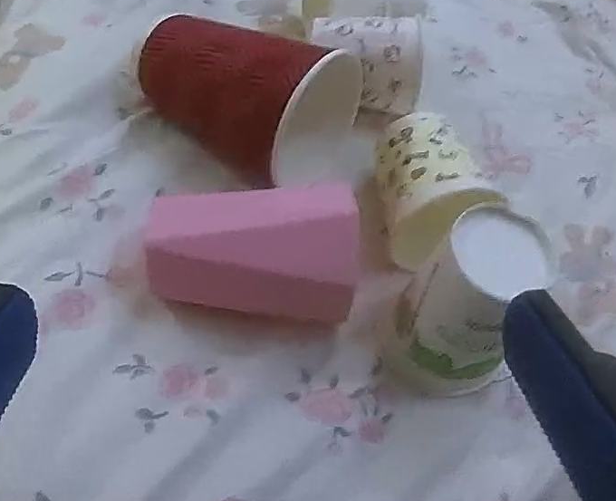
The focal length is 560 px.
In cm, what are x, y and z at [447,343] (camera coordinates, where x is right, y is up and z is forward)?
(6.3, -4.3, 24.5)

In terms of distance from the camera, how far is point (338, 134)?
33.6cm

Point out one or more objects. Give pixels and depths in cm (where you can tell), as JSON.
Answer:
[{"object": "pink cup", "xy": [256, 255], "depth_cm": 24.5}, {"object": "yellow patterned cup", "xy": [424, 178], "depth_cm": 27.9}, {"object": "red cup", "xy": [238, 96], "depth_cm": 28.1}, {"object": "floral bedsheet", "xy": [229, 467], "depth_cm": 23.2}, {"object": "floral cup", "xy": [379, 60], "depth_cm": 32.7}, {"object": "green band", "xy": [447, 369]}]

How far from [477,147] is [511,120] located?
0.045 meters

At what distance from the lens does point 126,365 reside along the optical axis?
0.818ft

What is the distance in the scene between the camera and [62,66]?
32.7 cm

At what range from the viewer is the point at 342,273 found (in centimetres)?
24.5

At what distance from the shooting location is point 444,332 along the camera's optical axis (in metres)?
0.241

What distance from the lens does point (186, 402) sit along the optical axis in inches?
9.67

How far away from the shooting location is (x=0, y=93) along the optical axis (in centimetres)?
31.2

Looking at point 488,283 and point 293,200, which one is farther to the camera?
point 293,200

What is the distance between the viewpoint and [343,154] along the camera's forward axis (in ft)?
1.145

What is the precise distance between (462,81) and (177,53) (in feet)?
0.720

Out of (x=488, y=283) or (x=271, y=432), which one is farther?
(x=271, y=432)

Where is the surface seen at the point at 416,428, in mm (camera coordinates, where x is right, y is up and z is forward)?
(52, -88, 260)

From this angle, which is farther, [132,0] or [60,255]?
[132,0]

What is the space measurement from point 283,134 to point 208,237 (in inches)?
2.61

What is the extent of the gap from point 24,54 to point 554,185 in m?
0.379
